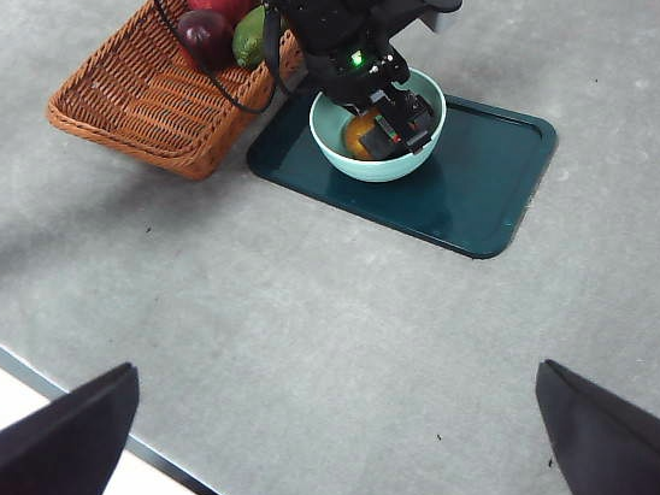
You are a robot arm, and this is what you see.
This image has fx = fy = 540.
What's the z-distance of the counter at <304, 323> from the camera?
Answer: 44.1 centimeters
Please tell me the depth of the point at <23, 251> as seen from the camera.
Answer: 52.2 centimeters
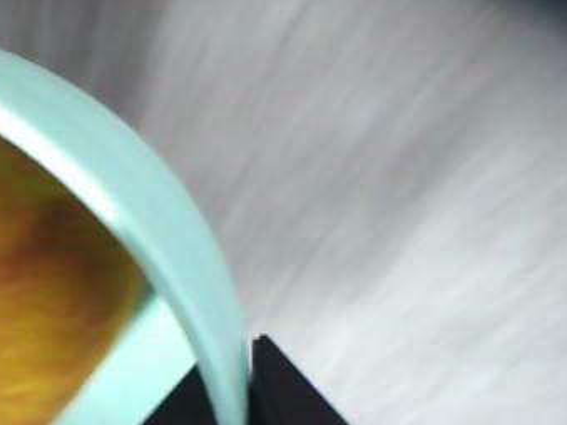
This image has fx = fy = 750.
What's the z-distance of the point at <529, 248> from the camera?
Answer: 17.8 centimeters
Please tell me the depth of the point at <134, 323> as seen from the camera.
Answer: 14.9 centimeters
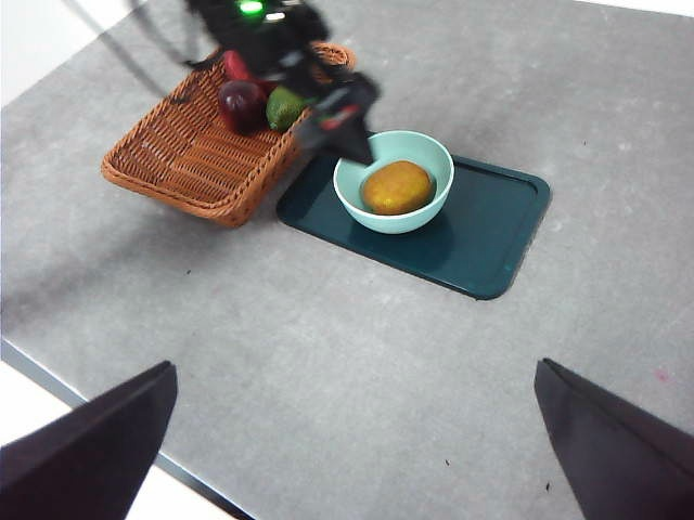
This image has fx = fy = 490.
What's the z-distance of the golden oval fruit at <398, 187> from the camera?
Answer: 48.6 centimeters
Please tell me the depth of the point at <369, 145> as seen from the camera.
Answer: 43.9 centimeters
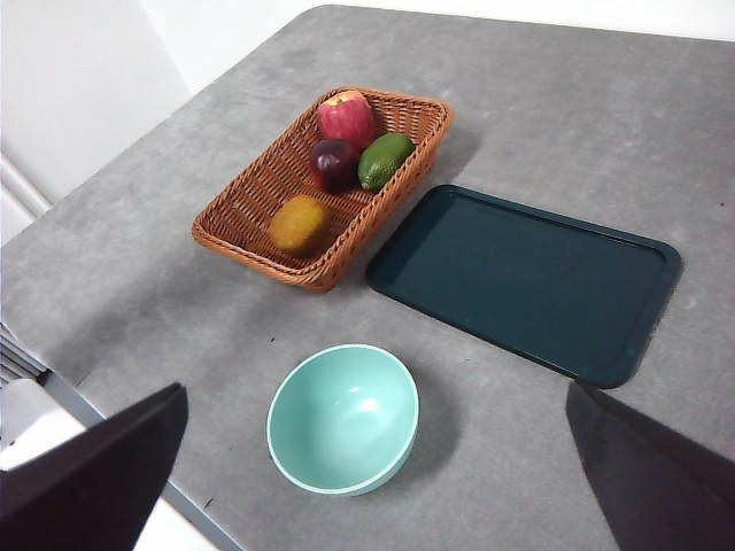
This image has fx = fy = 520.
What's the z-distance of the red apple at <348, 117> from the camera?
Answer: 61.2 centimeters
Please tell me the depth of the dark purple fruit at <334, 162> as seen from the camera.
Answer: 58.3 centimeters
